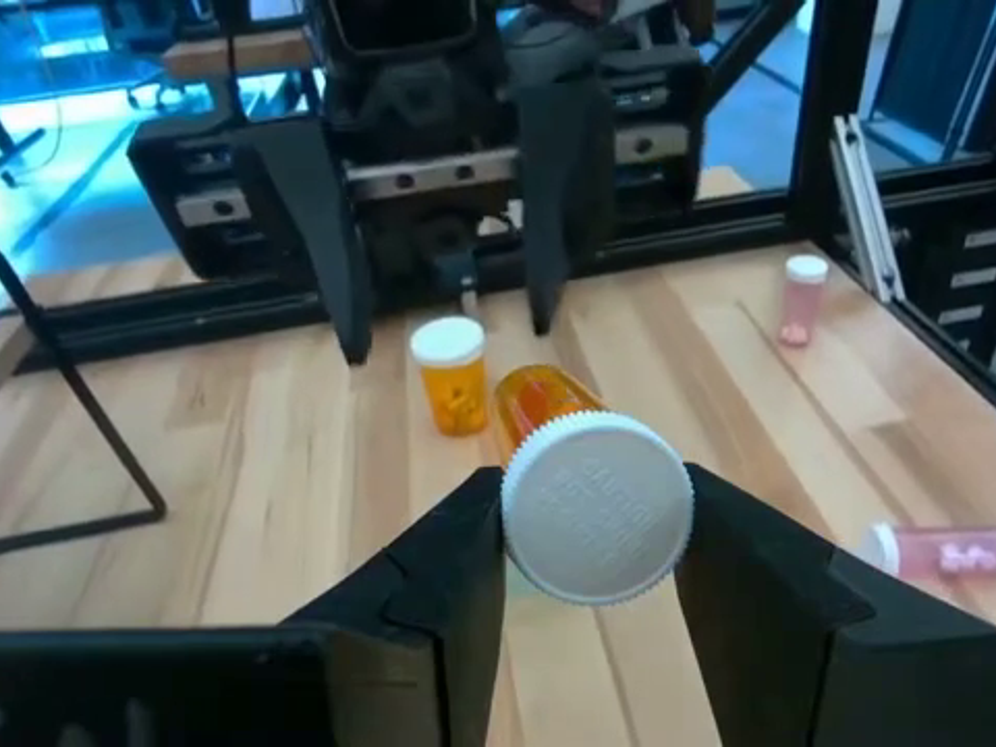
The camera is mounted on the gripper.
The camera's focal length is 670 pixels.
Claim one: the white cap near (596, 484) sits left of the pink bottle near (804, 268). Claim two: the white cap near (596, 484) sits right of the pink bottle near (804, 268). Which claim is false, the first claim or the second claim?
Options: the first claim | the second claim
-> the second claim
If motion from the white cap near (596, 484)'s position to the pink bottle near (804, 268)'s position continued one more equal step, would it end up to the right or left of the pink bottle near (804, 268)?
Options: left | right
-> right
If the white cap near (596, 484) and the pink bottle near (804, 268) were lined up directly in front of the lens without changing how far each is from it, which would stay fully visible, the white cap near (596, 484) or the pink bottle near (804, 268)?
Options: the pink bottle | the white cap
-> the white cap
